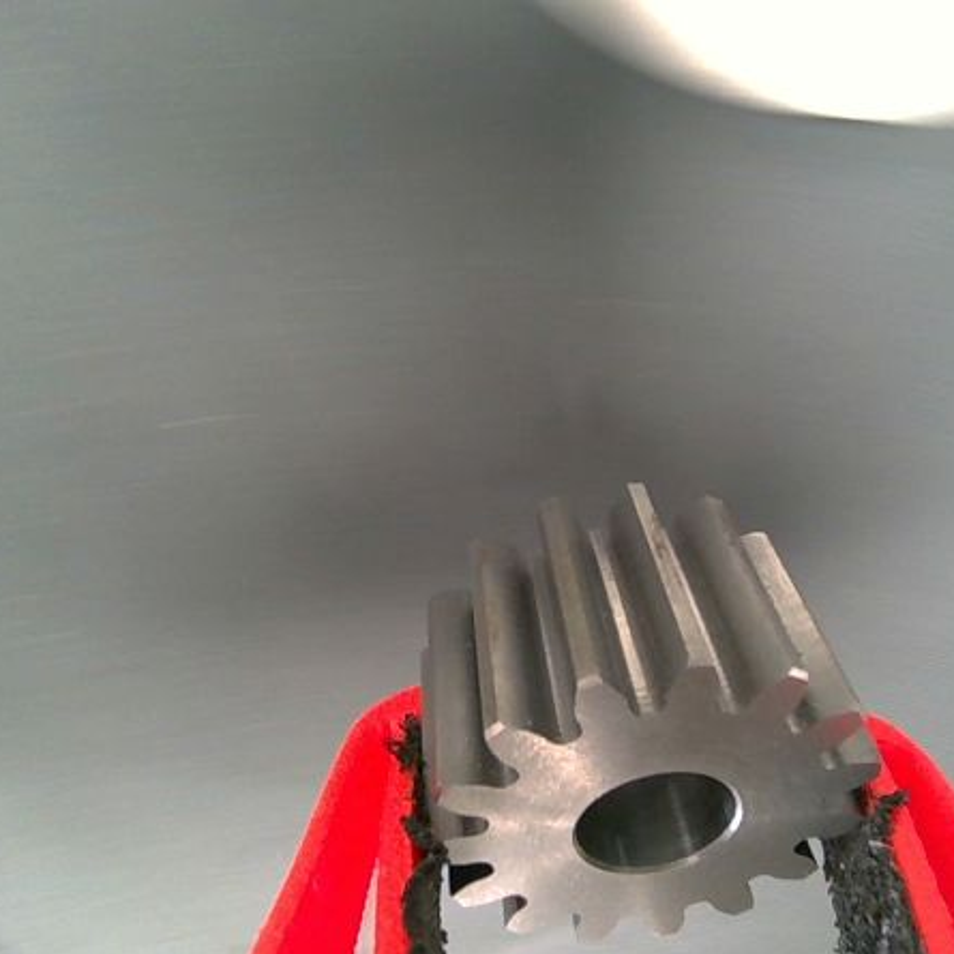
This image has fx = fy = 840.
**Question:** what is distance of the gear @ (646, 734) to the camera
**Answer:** about 2.8 inches

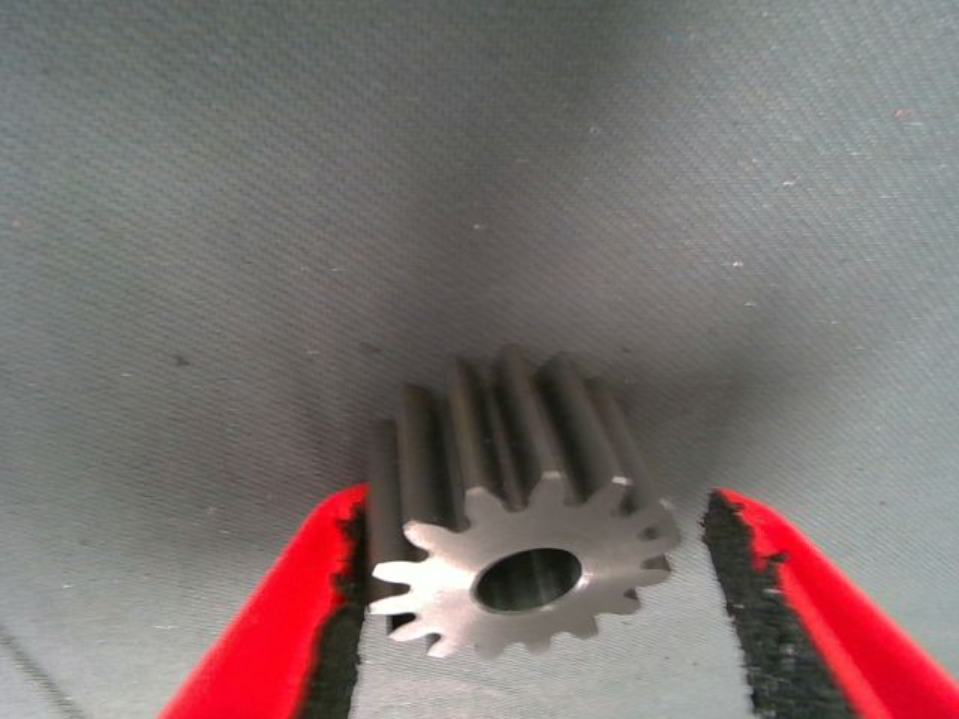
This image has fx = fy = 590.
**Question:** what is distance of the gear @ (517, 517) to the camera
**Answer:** about 2.8 inches

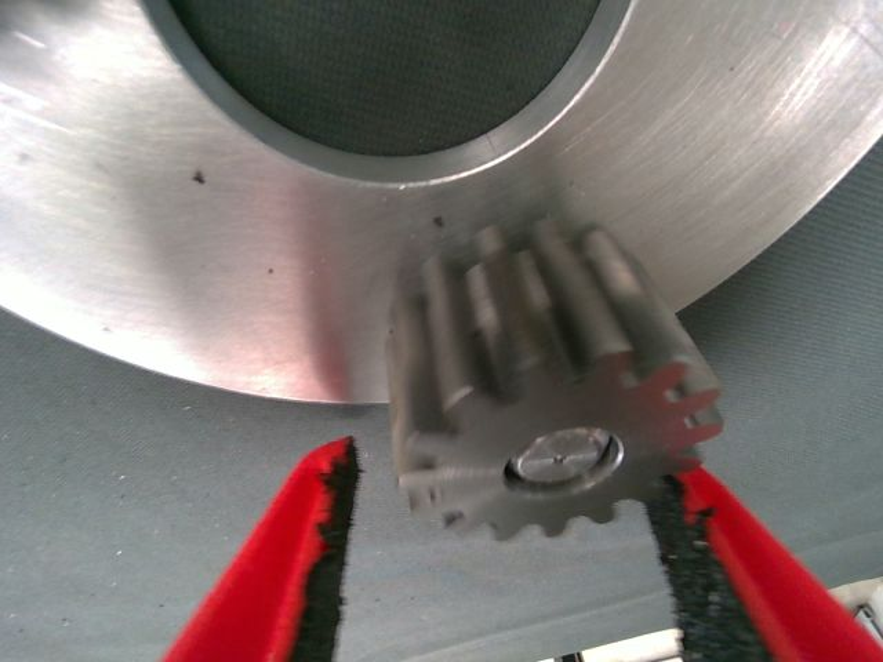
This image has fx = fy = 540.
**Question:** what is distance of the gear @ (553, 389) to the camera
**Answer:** about 2.5 inches

